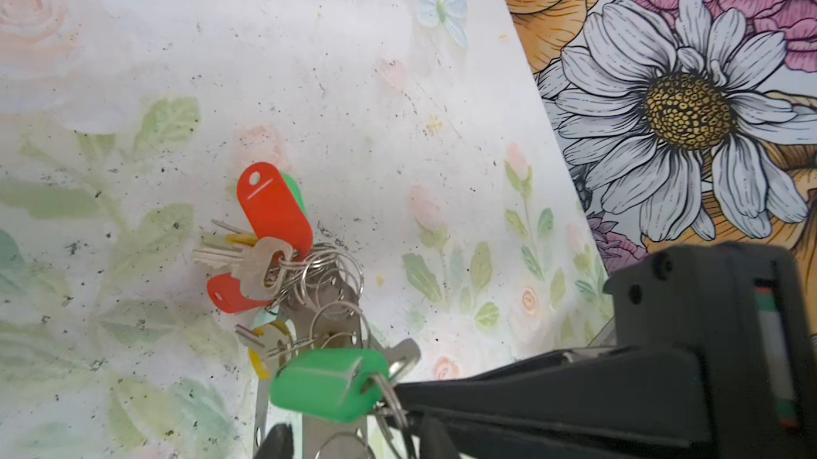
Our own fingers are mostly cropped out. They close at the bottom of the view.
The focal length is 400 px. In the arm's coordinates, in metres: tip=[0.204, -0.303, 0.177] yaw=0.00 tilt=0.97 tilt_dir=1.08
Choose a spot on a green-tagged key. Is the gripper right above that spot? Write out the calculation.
Green-tagged key: at (315, 398)
Going straight down, the gripper lands at: (186, 409)
Error right in the picture ≈ 0.004 m
Error up in the picture ≈ 0.009 m
Picture right, in the arm's axes = (cos(yaw), sin(yaw)) = (cos(0.00), sin(0.00)) = (1.000, 0.000)
Picture up, in the arm's axes = (-sin(yaw), cos(yaw)) = (0.000, 1.000)
Move = error right × picture right + error up × picture up = 0.004 × (1.000, 0.000) + 0.009 × (0.000, 1.000) = (0.004, 0.009) m
Goal = tip + move = (0.204, -0.303) + (0.004, 0.009) = (0.208, -0.294) m
Distance to move = √(0.004² + 0.009²) = 0.010 m
Lined up (within 0.02 m)? 0.010 < 0.02, so yes
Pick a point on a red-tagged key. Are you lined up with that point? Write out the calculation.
Red-tagged key: at (225, 294)
Going straight down, the gripper lands at: (186, 409)
Error right in the picture ≈ 0.012 m
Error up in the picture ≈ 0.060 m
Picture right, in the arm's axes = (cos(yaw), sin(yaw)) = (cos(0.00), sin(0.00)) = (1.000, 0.000)
Picture up, in the arm's axes = (-sin(yaw), cos(yaw)) = (0.000, 1.000)
Move = error right × picture right + error up × picture up = 0.012 × (1.000, 0.000) + 0.060 × (0.000, 1.000) = (0.012, 0.060) m
Goal = tip + move = (0.204, -0.303) + (0.012, 0.060) = (0.216, -0.243) m
Distance to move = √(0.012² + 0.060²) = 0.061 m
Lined up (within 0.02 m)? 0.061 ≥ 0.02, so no
